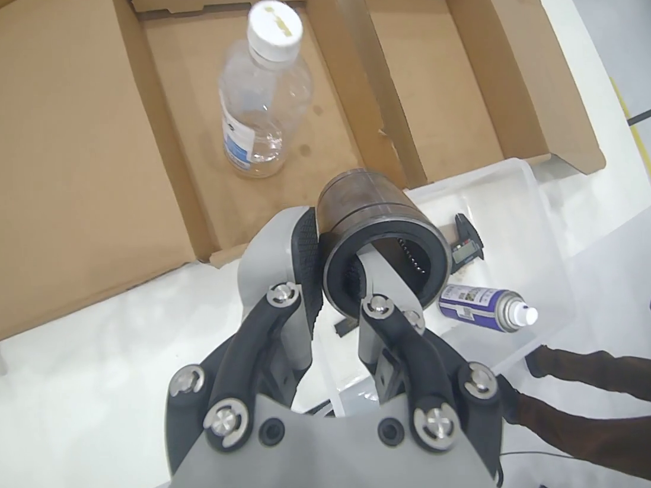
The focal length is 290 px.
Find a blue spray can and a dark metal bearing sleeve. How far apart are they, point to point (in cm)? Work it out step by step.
Blue spray can: at (495, 309), depth: about 28.0 cm
Dark metal bearing sleeve: at (361, 209), depth: about 12.3 cm
Gap in the image plane: about 17.5 cm
Depth gap = 28.0 - 12.3 = 15.7 cm
Distance = sqrt(gap in the image plane^2 + depth gap^2) = sqrt(17.5^2 + 15.7^2) = 23.5 cm
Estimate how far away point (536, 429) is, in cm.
97.0
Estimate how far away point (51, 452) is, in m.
0.23
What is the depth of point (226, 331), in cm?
29.1
